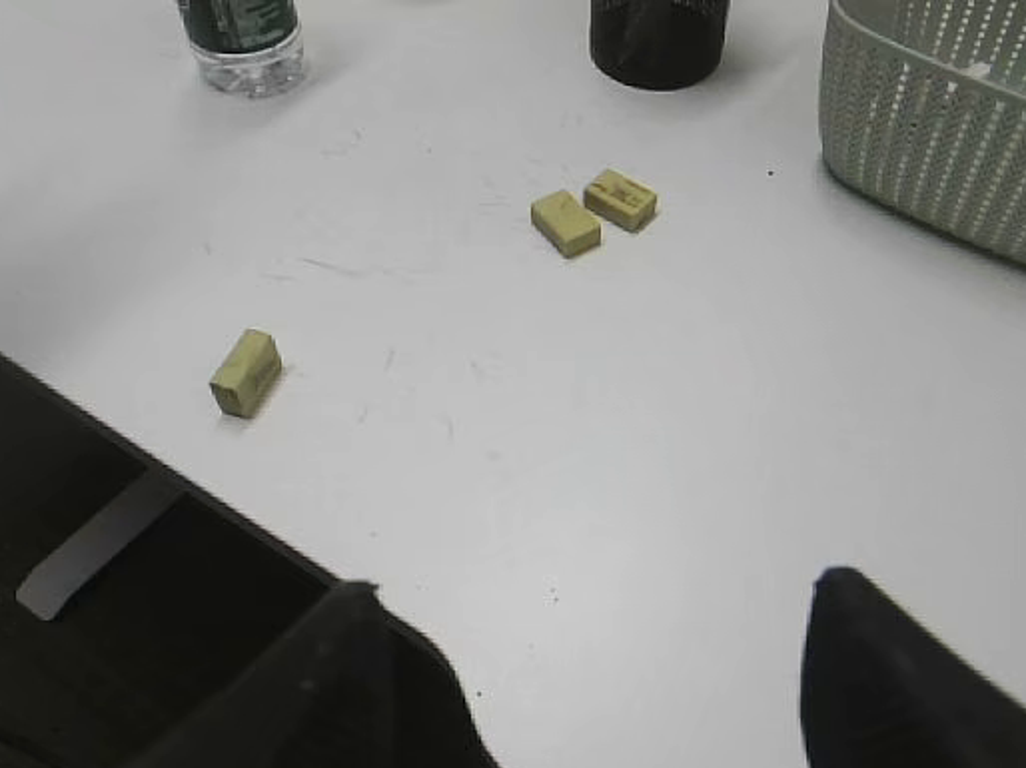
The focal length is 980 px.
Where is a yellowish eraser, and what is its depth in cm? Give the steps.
Location: (250, 370)
Endpoints: (224, 409), (270, 337)
Span in the image = sqrt((270 - 224)^2 + (409 - 337)^2) = 85 px
Actual span: about 3.5 cm
Depth = focal length * actual span / span in the image = 980 * 3.5 / 85 = 40.4 cm
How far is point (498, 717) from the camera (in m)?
0.343
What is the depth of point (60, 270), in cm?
46.0
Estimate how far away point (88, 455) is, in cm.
129.6
